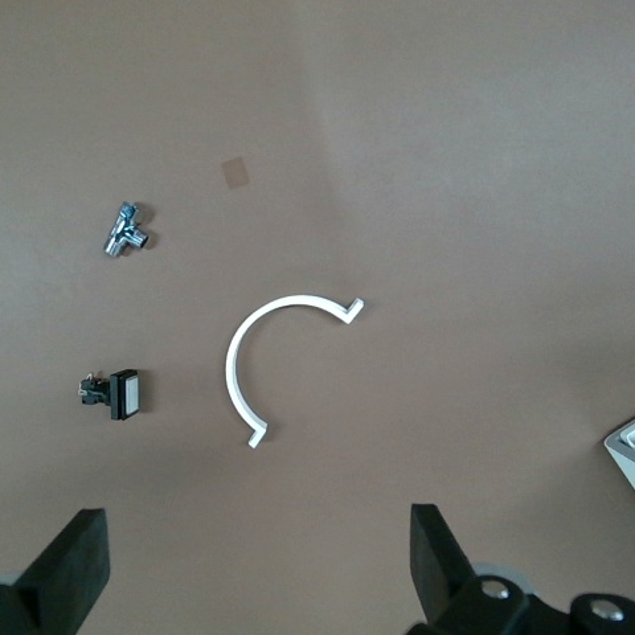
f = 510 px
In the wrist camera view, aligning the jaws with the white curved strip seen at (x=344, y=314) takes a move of 0.063 metres to the right and 0.039 metres up.
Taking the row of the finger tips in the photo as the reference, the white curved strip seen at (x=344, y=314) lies above it.
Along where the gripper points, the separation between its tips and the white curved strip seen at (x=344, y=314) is 0.380 metres.
